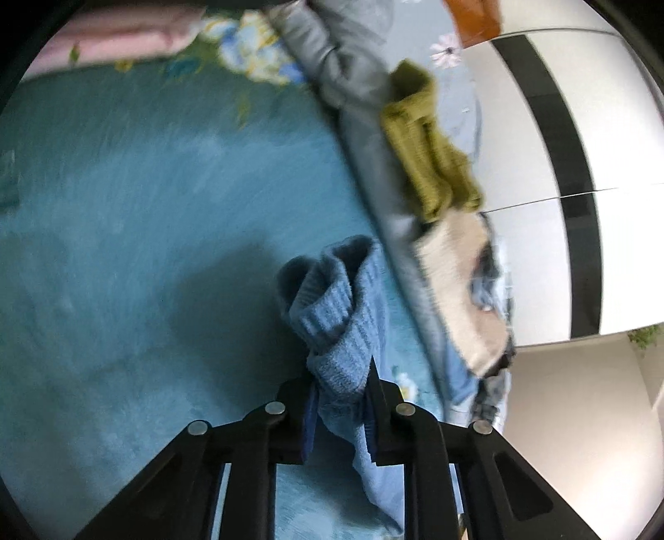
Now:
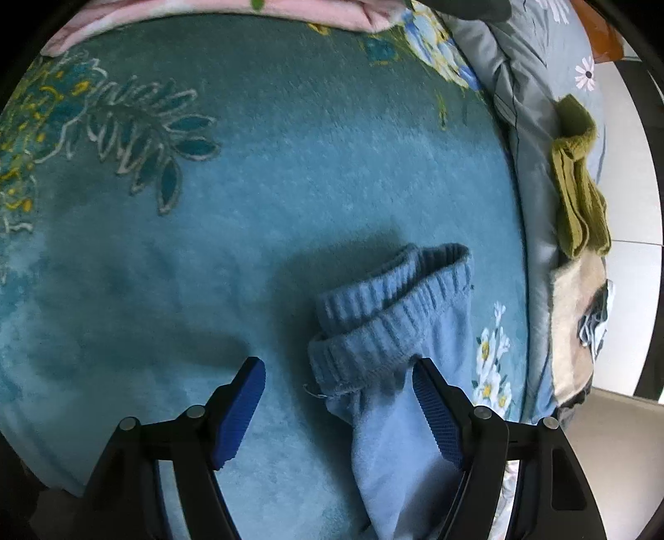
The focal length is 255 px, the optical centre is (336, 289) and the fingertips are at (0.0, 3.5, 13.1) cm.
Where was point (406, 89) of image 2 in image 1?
[200, 98]
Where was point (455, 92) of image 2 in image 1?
[267, 90]
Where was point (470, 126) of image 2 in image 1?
[283, 118]
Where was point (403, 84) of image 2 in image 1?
[197, 94]
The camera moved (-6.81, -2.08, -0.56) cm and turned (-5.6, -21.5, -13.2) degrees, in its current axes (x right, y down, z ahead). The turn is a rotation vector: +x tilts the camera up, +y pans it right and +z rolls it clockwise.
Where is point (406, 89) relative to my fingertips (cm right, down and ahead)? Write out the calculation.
Same point in image 1: (200, 98)
Lens distortion: too large to triangulate
Depth ≈ 14.3 cm
Right of the camera ≈ 5.3 cm
Down from the camera ≈ -15.1 cm
From the fingertips = (right, down, depth) - fingertips = (5.3, -15.1, 14.3) - (0.0, 3.5, 13.1) = (5.3, -18.6, 1.2) cm
Between the fingers? no
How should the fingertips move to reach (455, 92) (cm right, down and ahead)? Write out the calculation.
Same point in image 1: (267, 90)
Lens distortion: too large to triangulate
Depth ≈ 17.0 cm
Right of the camera ≈ 11.5 cm
Down from the camera ≈ -18.9 cm
From the fingertips = (right, down, depth) - fingertips = (11.5, -18.9, 17.0) - (0.0, 3.5, 13.1) = (11.5, -22.4, 3.9) cm
Between the fingers? no
